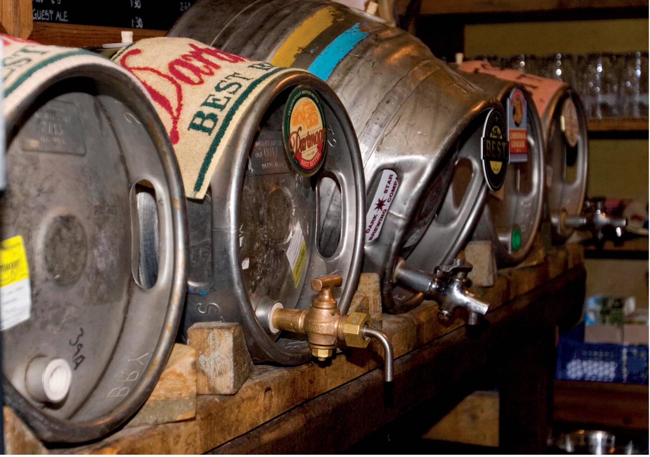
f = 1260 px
the drinking glass on shelf seen at <631, 84> vs the black and gold 'best' badge seen at <494, 150> closest: The black and gold 'best' badge
the metal keg barrel seen at <522, 175> vs the wooden support block seen at <171, 391> closest: The wooden support block
pixel <68, 182> vs the round badge with brewery logo seen at <304, 130> closest: Pixel <68, 182>
